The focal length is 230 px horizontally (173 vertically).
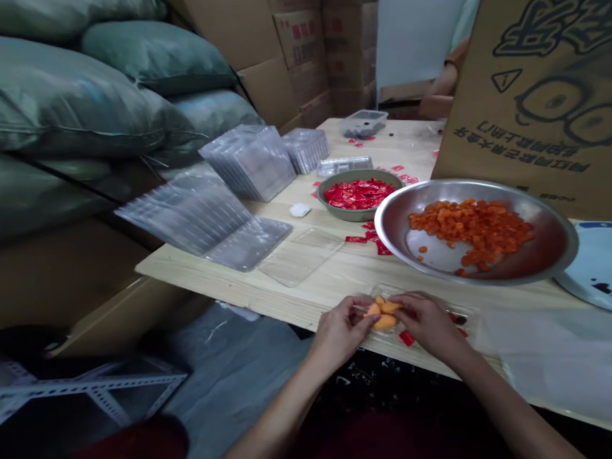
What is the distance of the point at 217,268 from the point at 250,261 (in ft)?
0.26

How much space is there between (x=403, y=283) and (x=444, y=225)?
22.0cm

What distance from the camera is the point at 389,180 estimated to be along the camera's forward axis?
637 mm

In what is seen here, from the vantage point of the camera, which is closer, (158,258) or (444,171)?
(444,171)

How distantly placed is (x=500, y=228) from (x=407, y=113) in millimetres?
1664

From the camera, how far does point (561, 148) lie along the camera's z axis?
1.152 feet

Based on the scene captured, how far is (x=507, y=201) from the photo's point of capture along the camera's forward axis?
0.45 metres

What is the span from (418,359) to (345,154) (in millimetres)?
905

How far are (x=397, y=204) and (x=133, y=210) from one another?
584 mm

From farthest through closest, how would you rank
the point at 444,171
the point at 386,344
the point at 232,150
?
1. the point at 232,150
2. the point at 444,171
3. the point at 386,344

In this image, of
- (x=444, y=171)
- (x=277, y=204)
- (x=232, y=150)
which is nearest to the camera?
(x=444, y=171)

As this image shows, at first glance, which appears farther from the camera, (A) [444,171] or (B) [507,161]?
(A) [444,171]

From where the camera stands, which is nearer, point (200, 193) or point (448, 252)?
point (448, 252)

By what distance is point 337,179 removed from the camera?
690mm

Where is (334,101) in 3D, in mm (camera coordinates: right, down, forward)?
(223, -1230, 1715)

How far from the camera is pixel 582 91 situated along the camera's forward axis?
280 millimetres

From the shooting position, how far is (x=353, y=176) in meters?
0.69

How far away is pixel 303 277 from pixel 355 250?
0.15m

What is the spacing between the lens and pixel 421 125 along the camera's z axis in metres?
0.96

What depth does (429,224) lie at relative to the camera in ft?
1.70

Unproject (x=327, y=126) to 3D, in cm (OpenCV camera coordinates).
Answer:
(11.5, -65.9, 113.5)

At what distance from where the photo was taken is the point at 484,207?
475 mm

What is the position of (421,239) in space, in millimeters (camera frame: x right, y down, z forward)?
(283, 31, 508)
